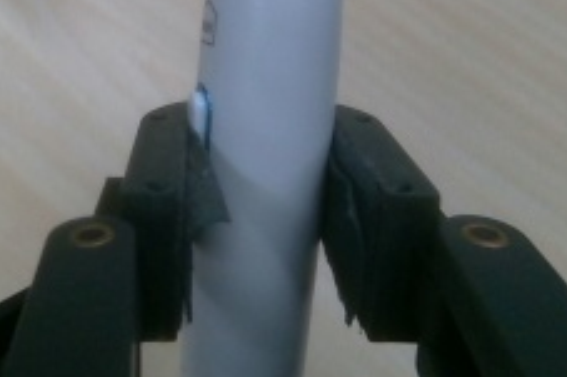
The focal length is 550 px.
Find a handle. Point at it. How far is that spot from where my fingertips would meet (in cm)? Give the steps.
Where the fingertips would meet: pixel (246, 141), depth ≈ 11.2 cm
Handle: pixel (273, 121), depth ≈ 8.4 cm
Ahead = object depth − fingertip depth = 8.4 − 11.2 = -2.8 cm
Right of the fingertips ≈ 0.2 cm
Down from the fingertips ≈ -0.5 cm
Total distance = √(ahead² + right² + down²) = √((-2.8)² + 0.2² + (-0.5)²) = 2.9 cm
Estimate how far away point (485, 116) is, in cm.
22.0
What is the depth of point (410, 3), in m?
0.23
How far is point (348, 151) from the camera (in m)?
0.09
